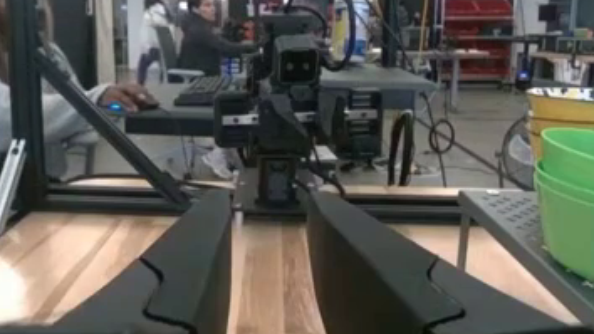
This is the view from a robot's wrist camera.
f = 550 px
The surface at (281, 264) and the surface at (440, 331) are 58.6 cm apart.
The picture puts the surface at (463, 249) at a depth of 47.9 cm.
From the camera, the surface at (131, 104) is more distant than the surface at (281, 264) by 64.1 cm.
